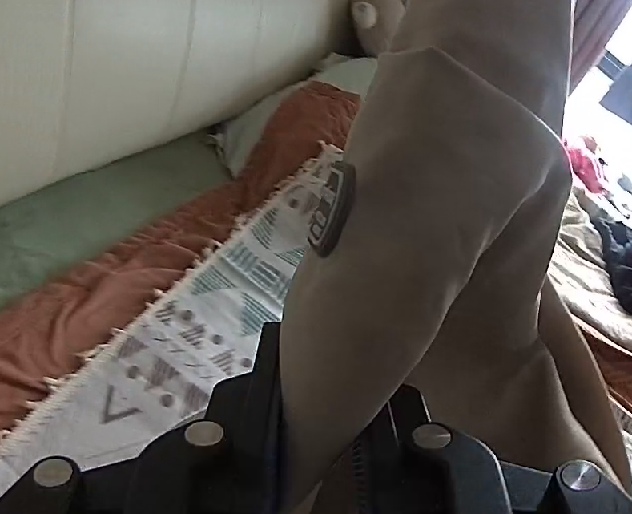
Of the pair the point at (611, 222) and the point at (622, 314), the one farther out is the point at (611, 222).
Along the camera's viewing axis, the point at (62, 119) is 46.7 centimetres out.
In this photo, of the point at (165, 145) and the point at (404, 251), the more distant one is the point at (165, 145).
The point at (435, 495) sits 7.6 centimetres from the camera.
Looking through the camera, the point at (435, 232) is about 9.7 centimetres away.
